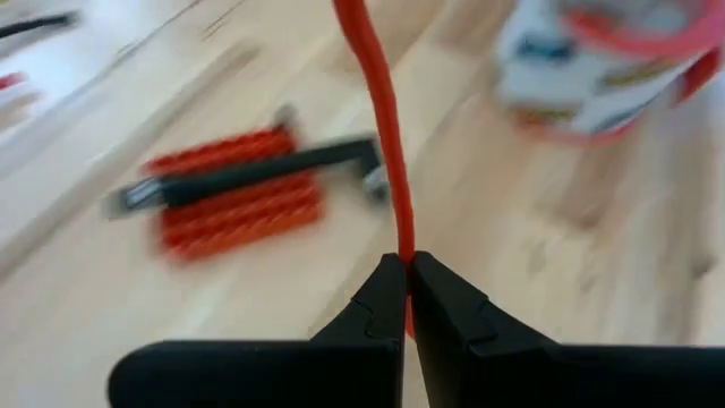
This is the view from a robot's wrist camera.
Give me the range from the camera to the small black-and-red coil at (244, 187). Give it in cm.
14.4 centimeters

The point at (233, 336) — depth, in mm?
134 millimeters

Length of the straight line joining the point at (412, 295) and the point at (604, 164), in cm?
14.9 centimeters

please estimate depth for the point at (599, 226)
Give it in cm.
16.5 centimeters

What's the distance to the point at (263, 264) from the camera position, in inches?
5.8 inches

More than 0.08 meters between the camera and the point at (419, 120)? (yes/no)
yes

